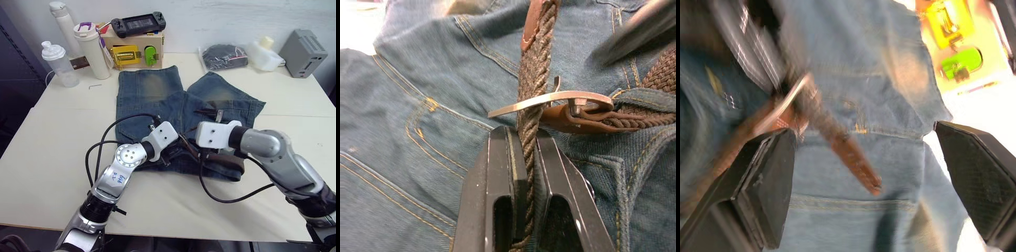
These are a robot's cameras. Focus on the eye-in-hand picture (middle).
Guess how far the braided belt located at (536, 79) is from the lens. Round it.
The braided belt located at (536, 79) appears at a camera distance of 0.07 metres.
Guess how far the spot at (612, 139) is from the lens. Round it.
The spot at (612, 139) appears at a camera distance of 0.10 metres.
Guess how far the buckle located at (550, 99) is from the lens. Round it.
The buckle located at (550, 99) appears at a camera distance of 0.07 metres.
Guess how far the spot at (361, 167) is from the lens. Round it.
The spot at (361, 167) appears at a camera distance of 0.17 metres.
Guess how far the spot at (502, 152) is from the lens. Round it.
The spot at (502, 152) appears at a camera distance of 0.07 metres.
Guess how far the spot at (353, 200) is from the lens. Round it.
The spot at (353, 200) appears at a camera distance of 0.15 metres.
